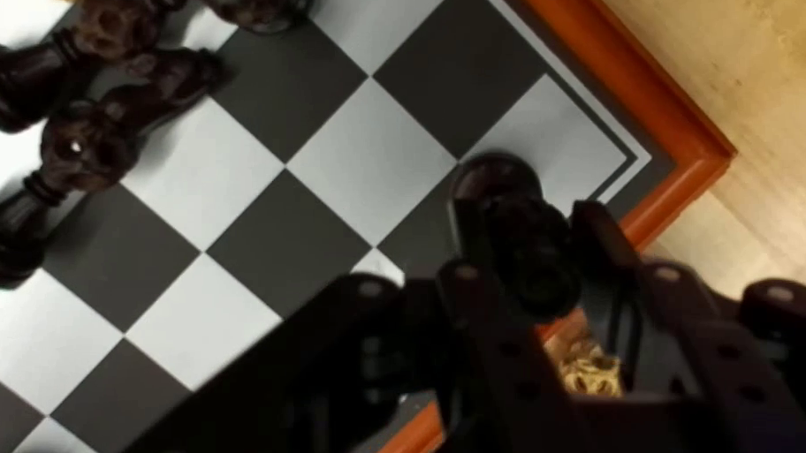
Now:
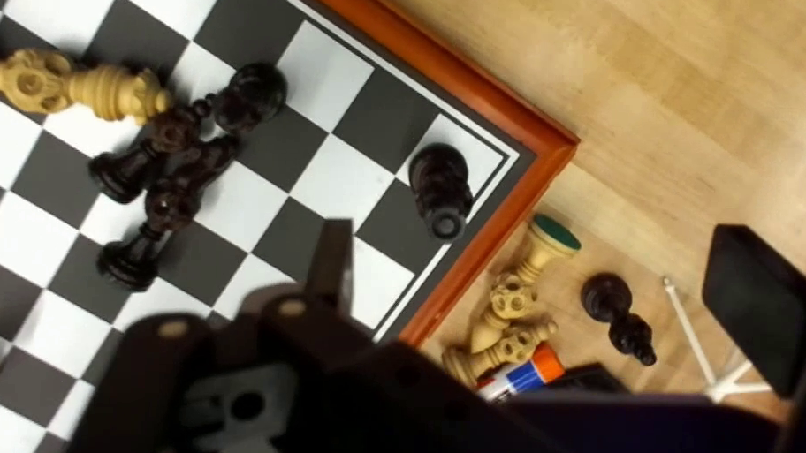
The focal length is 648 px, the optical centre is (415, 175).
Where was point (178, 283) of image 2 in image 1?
[73, 283]
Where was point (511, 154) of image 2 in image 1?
[639, 155]
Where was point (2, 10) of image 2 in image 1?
out of view
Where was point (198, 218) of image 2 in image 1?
[130, 180]
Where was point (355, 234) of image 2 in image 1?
[378, 245]
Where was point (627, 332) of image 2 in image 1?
out of view
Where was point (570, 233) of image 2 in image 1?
hidden
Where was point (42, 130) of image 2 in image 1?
out of view
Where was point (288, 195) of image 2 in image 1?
[284, 166]
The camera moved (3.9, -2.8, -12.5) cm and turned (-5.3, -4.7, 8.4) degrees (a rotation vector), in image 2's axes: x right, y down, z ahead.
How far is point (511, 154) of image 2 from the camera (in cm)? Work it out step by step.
Match in image 1: (639, 155)
Lens distortion: small
Without the rotation = (639, 155) rotated by (5.3, 4.7, -8.4) degrees = (693, 55)
Shift in x = 693 - 511 = 182 px
Pixels from centre = 693 - 415 = 278 px
Depth = (focal length * move right - pixels from centre * move ahead) / shift = (648 * 3.9 - 278 * (-12.5)) / 182 = (2527.2 - (-3475)) / 182 = 6002.2 / 182 = 33.0 cm
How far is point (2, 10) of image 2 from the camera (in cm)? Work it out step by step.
Match in image 1: out of view, so can't triangulate
Estimated depth ~ 31.0 cm
